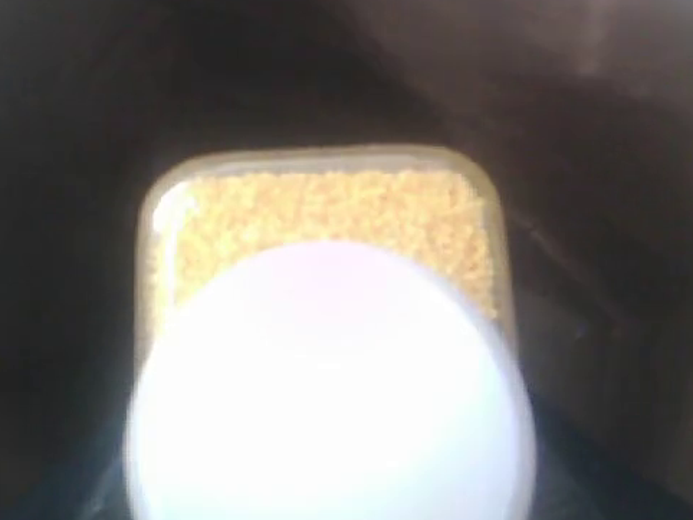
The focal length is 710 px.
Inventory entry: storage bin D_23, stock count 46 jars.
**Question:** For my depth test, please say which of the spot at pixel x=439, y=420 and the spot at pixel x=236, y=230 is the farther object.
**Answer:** spot at pixel x=236, y=230

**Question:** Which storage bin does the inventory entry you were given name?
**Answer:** D_23

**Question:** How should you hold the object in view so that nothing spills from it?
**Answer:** upright, with a gentle, steady grip

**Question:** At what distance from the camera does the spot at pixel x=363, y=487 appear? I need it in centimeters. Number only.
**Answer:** 6.9

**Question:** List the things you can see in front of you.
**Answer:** clear container, yellow granules, round white cap

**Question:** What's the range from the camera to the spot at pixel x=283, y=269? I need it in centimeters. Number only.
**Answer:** 7.5

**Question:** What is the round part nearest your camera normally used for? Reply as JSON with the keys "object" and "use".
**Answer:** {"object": "white cap", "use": "closing the container"}

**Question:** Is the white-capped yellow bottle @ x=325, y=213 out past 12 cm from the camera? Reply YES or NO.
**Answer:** NO

